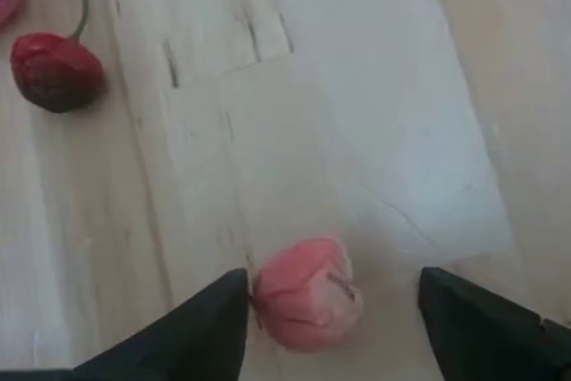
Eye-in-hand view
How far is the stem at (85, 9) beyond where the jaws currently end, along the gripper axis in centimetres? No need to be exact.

5 cm

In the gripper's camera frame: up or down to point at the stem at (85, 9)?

up

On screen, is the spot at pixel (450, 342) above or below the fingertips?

below

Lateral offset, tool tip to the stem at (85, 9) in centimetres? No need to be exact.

left by 8 cm

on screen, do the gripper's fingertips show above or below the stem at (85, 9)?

below

